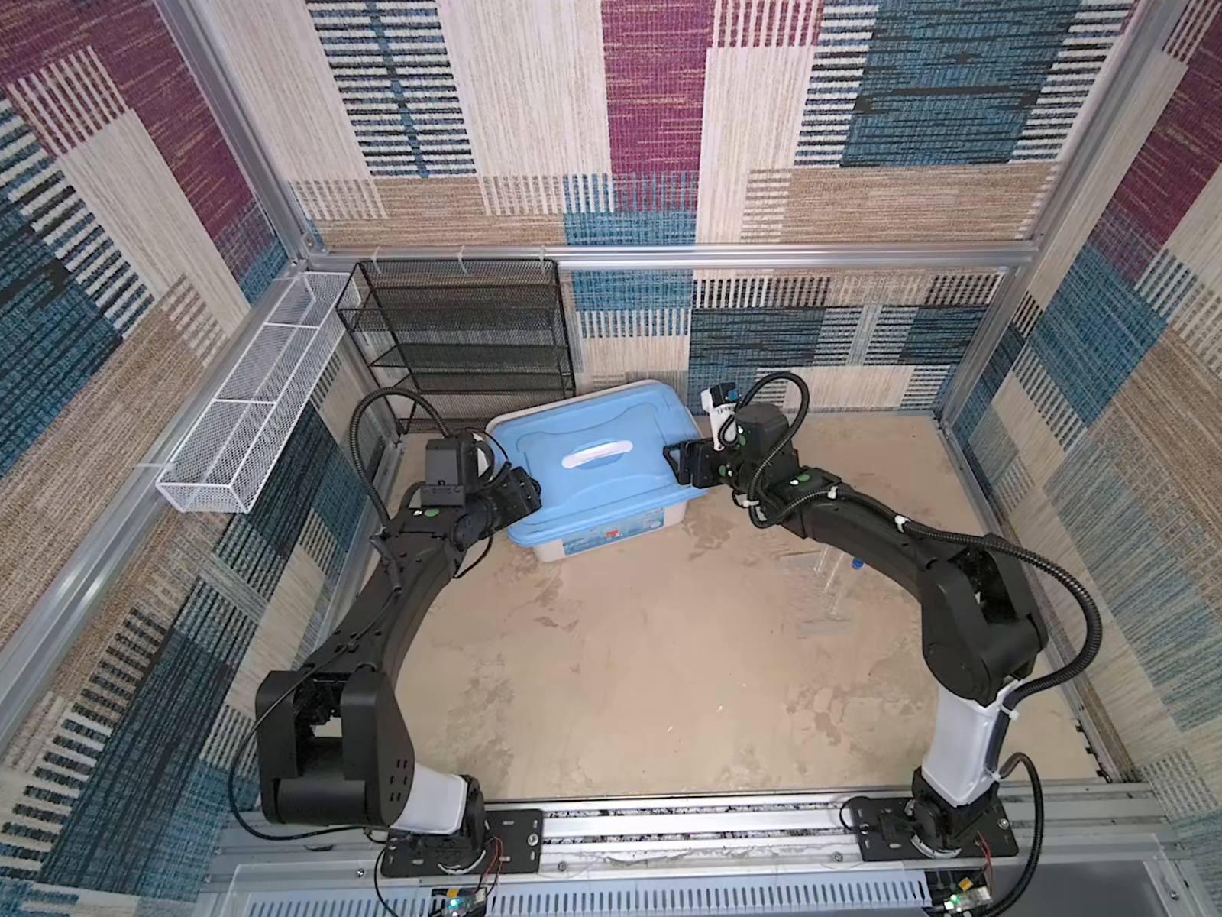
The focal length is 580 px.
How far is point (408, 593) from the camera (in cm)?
52.7
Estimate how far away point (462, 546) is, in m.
0.622
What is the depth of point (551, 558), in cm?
100.8
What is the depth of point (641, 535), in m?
1.032
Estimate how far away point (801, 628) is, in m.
0.907
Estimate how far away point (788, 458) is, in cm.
73.2
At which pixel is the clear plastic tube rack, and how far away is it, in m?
(819, 594), 0.971 m
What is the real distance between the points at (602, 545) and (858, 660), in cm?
45.5
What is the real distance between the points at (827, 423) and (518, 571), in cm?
71.0
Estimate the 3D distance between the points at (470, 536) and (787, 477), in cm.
38.9
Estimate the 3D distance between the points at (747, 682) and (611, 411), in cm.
48.5
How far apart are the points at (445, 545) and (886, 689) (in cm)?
67.8
